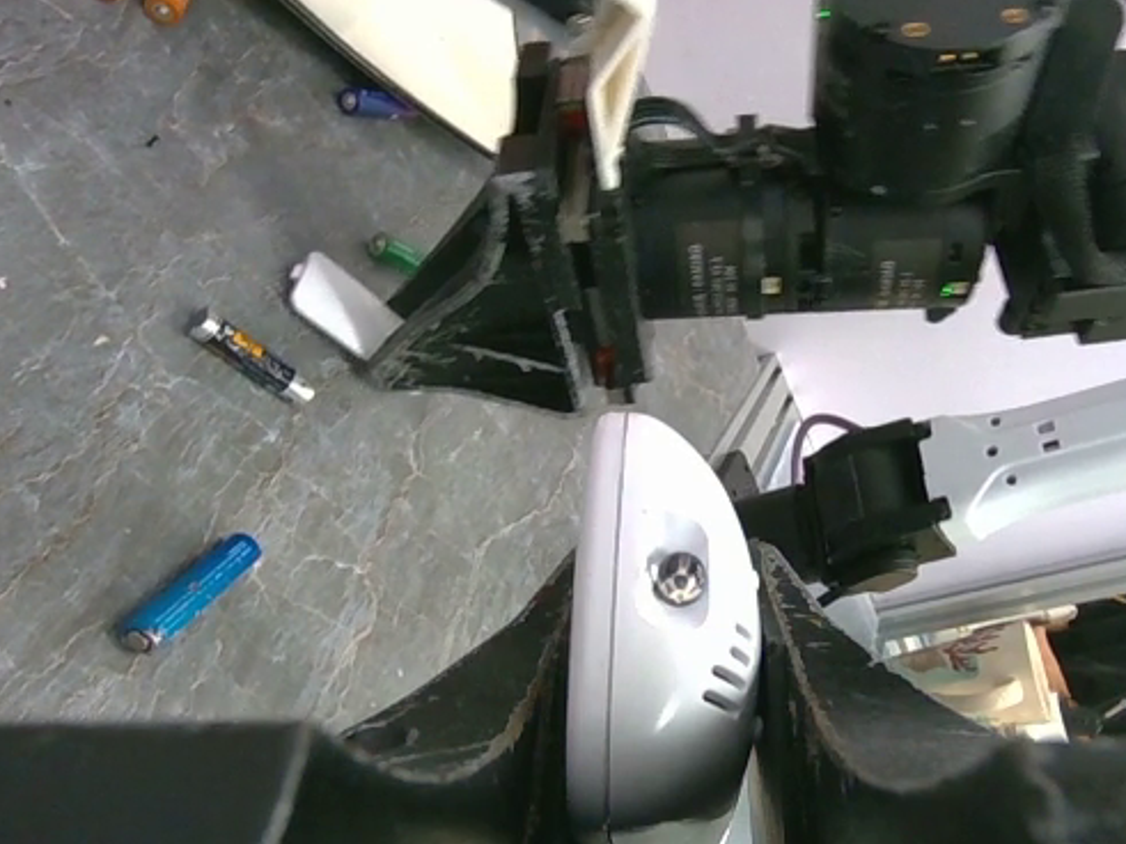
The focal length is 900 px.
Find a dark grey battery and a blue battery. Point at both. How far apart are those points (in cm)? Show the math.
Dark grey battery: pixel (212, 331), depth ≈ 26.5 cm
Blue battery: pixel (166, 615), depth ≈ 22.6 cm
Difference in the image plane ≈ 7.8 cm
Depth difference = 26.5 - 22.6 = 3.9 cm
Distance = sqrt(difference in the image plane^2 + depth difference^2) = sqrt(7.8^2 + 3.9^2) = 8.7 cm
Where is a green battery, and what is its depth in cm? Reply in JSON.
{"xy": [386, 248], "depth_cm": 35.2}
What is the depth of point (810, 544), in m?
0.53
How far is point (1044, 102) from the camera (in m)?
0.23
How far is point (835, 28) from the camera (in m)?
0.20
